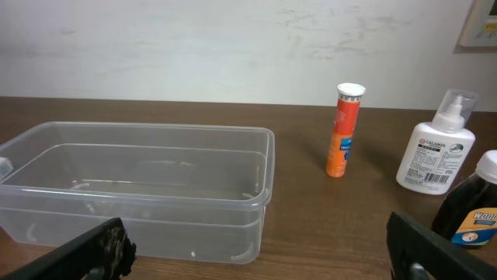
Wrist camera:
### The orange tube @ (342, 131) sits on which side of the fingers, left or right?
right

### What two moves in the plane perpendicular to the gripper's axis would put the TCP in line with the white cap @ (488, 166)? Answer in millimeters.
right: 219, down: 46

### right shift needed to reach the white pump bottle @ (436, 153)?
yes

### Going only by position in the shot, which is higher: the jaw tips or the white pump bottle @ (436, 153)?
the white pump bottle @ (436, 153)

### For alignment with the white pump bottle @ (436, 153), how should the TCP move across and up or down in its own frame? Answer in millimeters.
right: 234, down: 73

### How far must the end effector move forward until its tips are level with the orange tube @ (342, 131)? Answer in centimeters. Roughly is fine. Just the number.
24

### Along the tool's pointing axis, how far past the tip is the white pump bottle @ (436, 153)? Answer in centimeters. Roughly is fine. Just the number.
20

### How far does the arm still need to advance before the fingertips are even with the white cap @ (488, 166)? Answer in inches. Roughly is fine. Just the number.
5

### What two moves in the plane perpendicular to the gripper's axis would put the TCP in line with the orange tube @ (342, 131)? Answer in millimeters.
right: 129, down: 60

